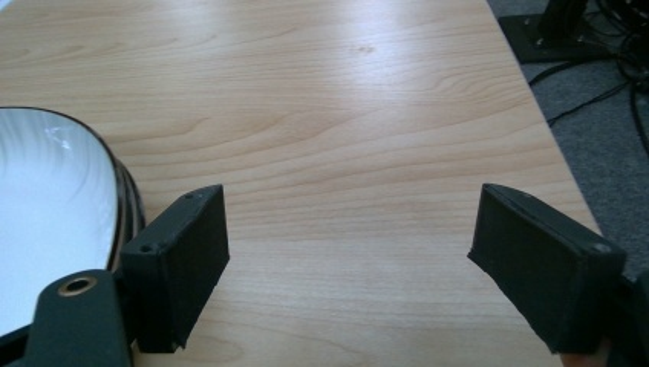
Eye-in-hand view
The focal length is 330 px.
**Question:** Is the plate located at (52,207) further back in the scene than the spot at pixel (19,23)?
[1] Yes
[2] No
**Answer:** 2

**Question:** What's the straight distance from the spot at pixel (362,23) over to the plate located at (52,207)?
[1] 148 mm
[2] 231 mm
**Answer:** 2

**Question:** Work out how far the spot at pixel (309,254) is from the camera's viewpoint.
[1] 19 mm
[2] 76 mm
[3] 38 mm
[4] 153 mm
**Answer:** 4

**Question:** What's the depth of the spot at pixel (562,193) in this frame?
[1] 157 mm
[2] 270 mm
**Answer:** 1

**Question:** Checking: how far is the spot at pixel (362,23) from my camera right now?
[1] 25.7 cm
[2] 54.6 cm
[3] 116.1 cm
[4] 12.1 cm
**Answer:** 1

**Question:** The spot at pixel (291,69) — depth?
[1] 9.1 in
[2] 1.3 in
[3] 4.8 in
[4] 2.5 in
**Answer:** 1

